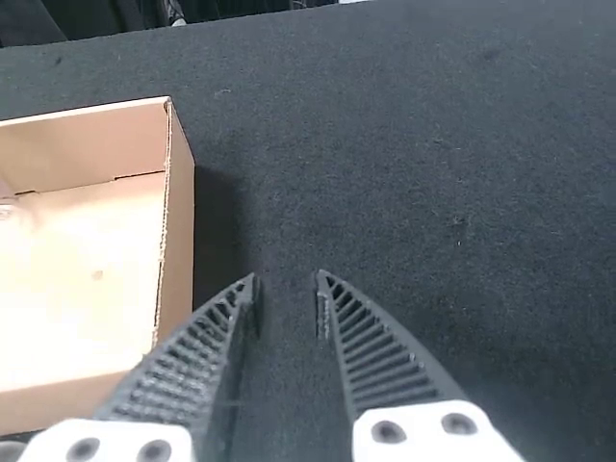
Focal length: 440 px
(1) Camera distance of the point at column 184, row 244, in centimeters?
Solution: 22.4 centimeters.
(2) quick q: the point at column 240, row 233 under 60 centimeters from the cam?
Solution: Yes.
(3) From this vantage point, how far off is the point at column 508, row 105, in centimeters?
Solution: 28.9 centimeters.
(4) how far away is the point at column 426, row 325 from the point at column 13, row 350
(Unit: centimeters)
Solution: 20.5 centimeters.
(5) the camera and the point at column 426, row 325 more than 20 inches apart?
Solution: No.
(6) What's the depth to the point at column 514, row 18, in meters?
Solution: 0.344 meters.
